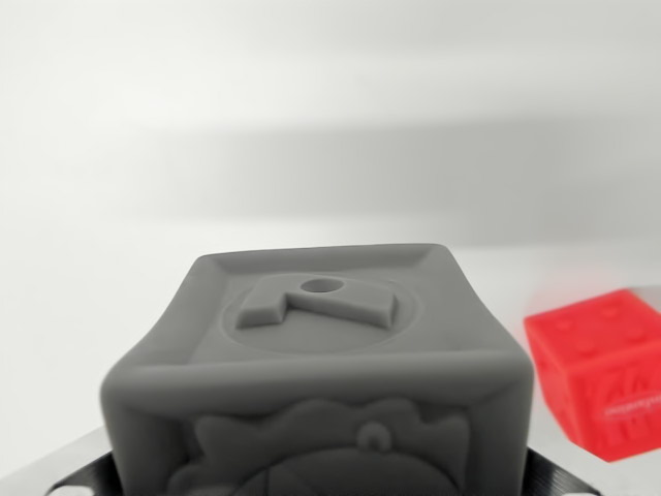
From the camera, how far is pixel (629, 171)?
25.3 centimeters
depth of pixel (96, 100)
24.8 centimeters
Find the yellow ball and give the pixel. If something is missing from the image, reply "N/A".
N/A
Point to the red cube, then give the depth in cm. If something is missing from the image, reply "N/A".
(602, 370), 22.5 centimeters
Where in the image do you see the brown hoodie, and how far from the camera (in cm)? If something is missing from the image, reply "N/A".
N/A
